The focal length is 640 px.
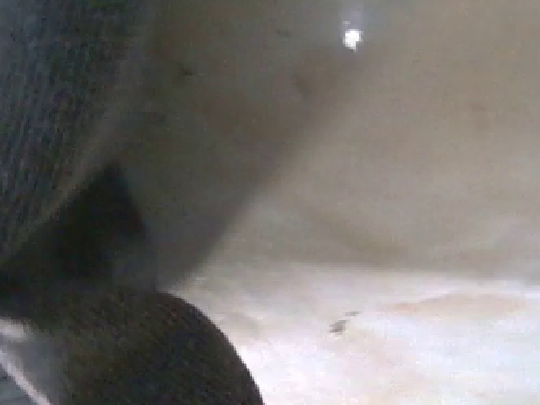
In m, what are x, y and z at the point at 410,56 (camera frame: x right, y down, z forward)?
(0.017, -0.018, 0.082)

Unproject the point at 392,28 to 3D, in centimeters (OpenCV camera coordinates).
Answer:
(1.5, -2.1, 8.1)

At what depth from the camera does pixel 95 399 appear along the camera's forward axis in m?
0.095

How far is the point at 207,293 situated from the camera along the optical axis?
0.132 metres

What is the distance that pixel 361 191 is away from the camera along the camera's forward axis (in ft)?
0.325

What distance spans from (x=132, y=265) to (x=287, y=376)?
4.4 cm

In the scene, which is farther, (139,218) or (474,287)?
(139,218)

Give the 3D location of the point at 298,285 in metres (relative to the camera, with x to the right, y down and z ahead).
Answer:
(0.005, 0.016, 0.119)

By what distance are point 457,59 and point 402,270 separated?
0.039 m

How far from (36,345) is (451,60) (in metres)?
0.070

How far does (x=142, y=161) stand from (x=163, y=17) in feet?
0.097

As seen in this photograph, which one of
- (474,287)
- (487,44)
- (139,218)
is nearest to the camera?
(487,44)

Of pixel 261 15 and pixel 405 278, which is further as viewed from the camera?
pixel 405 278

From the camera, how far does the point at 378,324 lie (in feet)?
0.385

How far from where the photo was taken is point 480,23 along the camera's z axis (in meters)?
0.077

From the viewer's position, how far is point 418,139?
8.9 cm

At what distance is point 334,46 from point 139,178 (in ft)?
0.158

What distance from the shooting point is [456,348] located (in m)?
0.114

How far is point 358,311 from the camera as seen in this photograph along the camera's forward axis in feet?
0.385

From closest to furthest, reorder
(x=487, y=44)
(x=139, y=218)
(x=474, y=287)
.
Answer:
(x=487, y=44) < (x=474, y=287) < (x=139, y=218)

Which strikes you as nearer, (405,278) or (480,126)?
(480,126)

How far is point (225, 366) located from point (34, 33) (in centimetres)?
5.7

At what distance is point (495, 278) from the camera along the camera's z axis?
0.328 feet
